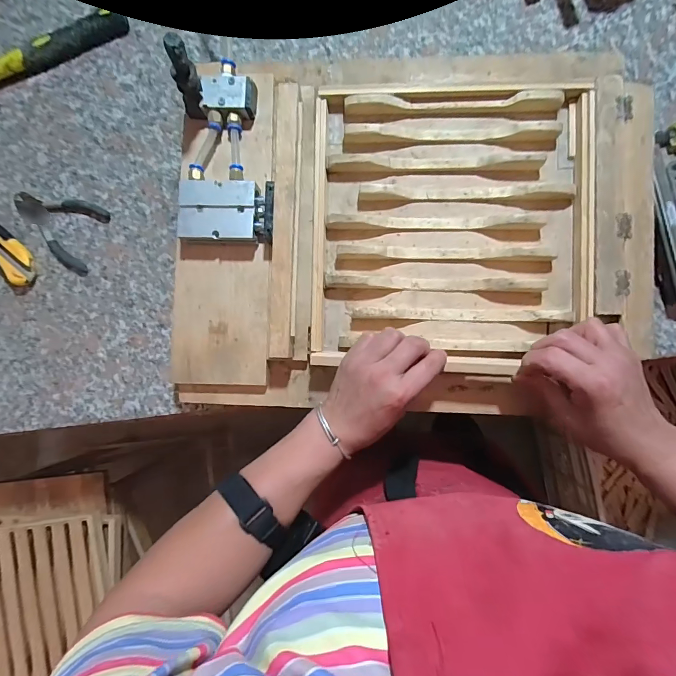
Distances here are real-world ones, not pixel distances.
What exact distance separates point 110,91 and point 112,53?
0.049 metres

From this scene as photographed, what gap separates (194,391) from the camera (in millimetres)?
433

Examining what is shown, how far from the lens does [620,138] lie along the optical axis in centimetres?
36.9

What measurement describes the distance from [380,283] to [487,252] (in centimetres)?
11.6

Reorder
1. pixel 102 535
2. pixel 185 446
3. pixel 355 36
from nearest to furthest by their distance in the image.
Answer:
pixel 355 36
pixel 102 535
pixel 185 446

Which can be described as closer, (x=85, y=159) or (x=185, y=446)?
(x=85, y=159)

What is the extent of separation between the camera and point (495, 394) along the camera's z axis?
0.405 metres

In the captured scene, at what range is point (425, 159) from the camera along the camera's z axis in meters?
0.402

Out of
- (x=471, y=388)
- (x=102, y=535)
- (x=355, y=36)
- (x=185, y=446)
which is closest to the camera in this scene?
(x=471, y=388)

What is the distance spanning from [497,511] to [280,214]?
1.066 ft

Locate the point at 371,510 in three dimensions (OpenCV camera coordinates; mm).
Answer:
(22, 112, 242)

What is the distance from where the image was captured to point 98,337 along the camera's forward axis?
0.470 metres

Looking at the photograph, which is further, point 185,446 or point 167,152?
point 185,446

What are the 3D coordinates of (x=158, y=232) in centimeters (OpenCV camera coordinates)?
(-22.6, -13.3, 46.8)

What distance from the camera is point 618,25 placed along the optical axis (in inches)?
17.15

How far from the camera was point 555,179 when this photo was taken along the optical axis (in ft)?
1.269

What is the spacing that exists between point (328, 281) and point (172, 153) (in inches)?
10.73

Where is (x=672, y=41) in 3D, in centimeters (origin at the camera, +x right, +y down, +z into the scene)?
(38.9, -34.4, 43.0)

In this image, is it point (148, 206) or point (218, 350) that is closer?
point (218, 350)

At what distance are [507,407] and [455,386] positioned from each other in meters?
0.060

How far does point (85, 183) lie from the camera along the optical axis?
18.75 inches

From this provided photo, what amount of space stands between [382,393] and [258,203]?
243 millimetres

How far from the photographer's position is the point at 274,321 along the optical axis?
386 millimetres
